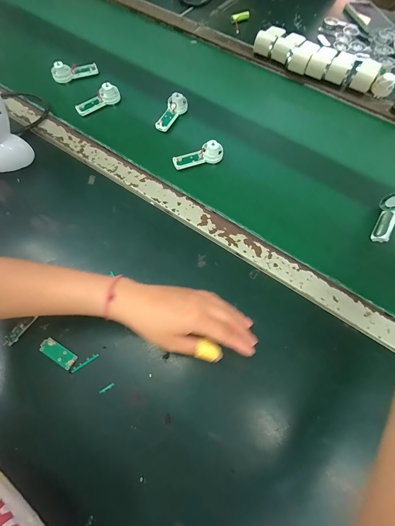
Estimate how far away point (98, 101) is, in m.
0.502
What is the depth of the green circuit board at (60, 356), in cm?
33.0
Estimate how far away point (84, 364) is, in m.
0.326
